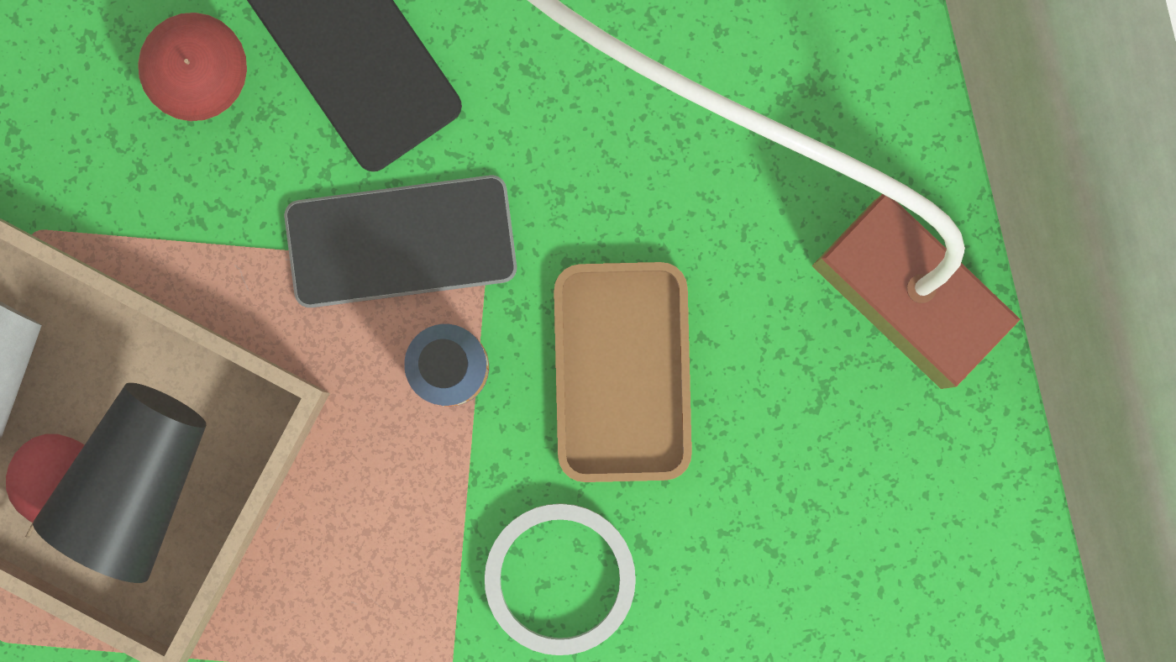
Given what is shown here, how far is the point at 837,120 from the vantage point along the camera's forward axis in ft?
8.575

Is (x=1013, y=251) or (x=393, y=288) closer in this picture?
(x=393, y=288)

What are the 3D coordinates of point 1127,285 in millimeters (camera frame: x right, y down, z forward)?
(334, -28, 2528)

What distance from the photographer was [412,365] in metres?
2.509

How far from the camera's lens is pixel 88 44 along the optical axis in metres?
2.615

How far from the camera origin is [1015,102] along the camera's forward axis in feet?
9.413

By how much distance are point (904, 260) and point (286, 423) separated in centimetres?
41.2

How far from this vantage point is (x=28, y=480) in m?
2.542

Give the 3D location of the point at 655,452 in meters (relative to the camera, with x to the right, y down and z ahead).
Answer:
(0.043, 0.077, 2.605)

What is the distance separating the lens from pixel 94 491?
2.480 metres

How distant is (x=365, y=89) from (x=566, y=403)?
0.238 metres

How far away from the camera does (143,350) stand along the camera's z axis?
2.604 metres

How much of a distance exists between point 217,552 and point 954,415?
47.8cm

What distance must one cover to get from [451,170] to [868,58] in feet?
0.906

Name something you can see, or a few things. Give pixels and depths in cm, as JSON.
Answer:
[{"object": "tray", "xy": [622, 372], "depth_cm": 260.6}, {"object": "bottle", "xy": [446, 365], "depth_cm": 248.3}]

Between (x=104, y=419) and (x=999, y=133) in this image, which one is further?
(x=999, y=133)

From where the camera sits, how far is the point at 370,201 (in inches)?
102.43
